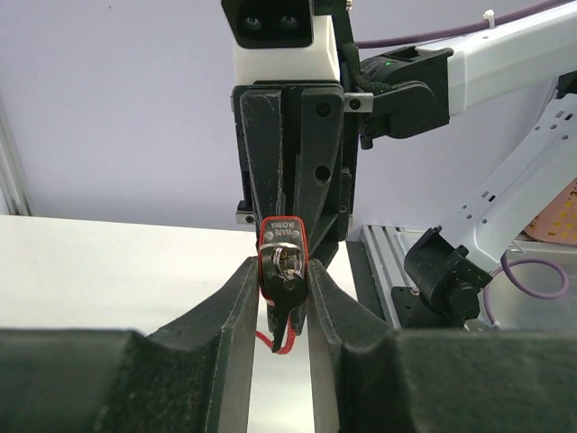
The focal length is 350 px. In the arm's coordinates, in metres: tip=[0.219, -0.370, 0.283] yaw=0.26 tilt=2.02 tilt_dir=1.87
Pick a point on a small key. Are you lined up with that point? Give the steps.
Small key: at (287, 293)
Where the gripper would land if lowered vertically: (281, 264)
Offset right in the image ~ 0.002 m
Offset up in the image ~ -0.025 m
Image right, in the arm's axes = (cos(yaw), sin(yaw)) = (cos(0.26), sin(0.26)) = (0.966, 0.257)
Image up, in the arm's axes = (-sin(yaw), cos(yaw)) = (-0.257, 0.966)
Move = offset right * image right + offset up * image up = 0.002 * (0.966, 0.257) + (-0.025) * (-0.257, 0.966) = (0.008, -0.024) m
Goal = tip + move = (0.219, -0.370) + (0.008, -0.024) = (0.227, -0.394) m
Distance to move = sqrt(0.008**2 + (-0.024)**2) = 0.025 m
Lined up (within 0.02 m)? 0.025 >= 0.02, so no
